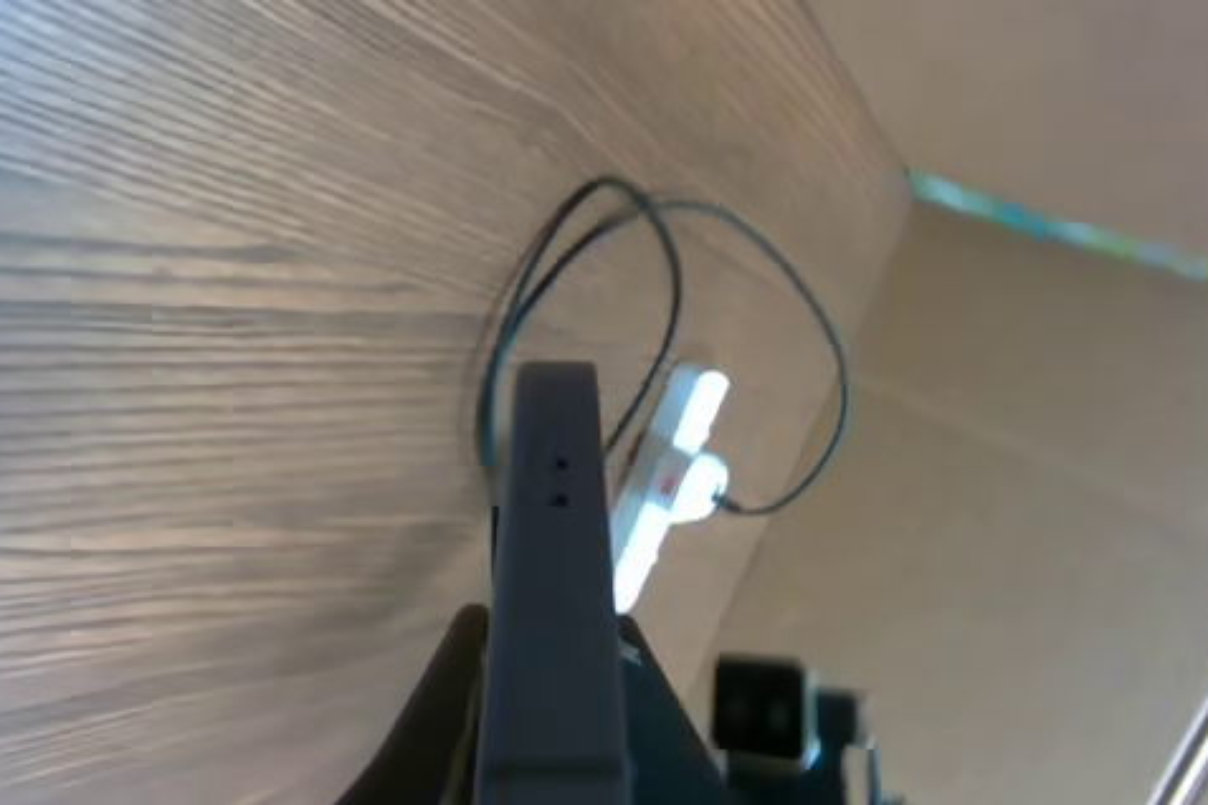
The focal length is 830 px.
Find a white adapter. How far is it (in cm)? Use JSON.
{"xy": [672, 489], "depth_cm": 58.6}
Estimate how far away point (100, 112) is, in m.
0.25
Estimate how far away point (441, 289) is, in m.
0.39
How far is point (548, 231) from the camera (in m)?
0.44
